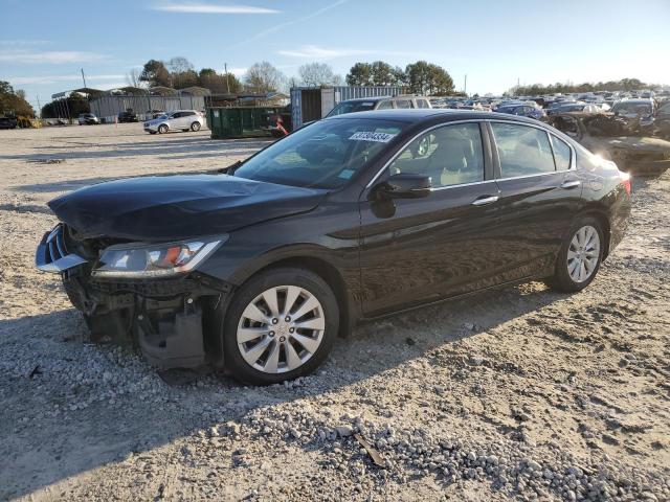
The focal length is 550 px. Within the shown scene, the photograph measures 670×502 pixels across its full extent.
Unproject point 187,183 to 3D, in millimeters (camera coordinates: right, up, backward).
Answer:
(-1019, 468, -3820)

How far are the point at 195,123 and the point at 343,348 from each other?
39.2m

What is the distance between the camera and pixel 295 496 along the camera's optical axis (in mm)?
2486

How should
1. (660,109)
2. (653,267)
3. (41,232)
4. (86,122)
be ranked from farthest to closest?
(86,122)
(660,109)
(41,232)
(653,267)

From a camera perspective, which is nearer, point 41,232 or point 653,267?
point 653,267

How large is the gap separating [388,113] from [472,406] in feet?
7.72

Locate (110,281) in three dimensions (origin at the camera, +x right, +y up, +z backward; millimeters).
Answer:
(-1256, -173, -3084)

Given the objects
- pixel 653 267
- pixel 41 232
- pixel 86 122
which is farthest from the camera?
pixel 86 122

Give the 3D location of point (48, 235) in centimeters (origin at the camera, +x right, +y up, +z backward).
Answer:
(-206, 11, -397)

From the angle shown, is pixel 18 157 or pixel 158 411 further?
pixel 18 157

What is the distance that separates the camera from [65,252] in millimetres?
3525

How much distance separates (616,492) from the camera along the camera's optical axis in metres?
2.54

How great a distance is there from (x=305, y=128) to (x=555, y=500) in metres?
3.53

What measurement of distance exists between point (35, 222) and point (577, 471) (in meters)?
8.01

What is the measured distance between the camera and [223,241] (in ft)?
10.2

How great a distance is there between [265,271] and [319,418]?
90cm

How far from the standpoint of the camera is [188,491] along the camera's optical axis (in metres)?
2.52

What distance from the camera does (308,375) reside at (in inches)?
140

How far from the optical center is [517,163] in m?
4.57

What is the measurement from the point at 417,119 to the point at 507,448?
7.82ft

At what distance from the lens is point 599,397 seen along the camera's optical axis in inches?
133

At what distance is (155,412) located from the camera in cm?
312

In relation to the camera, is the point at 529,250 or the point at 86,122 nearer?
the point at 529,250
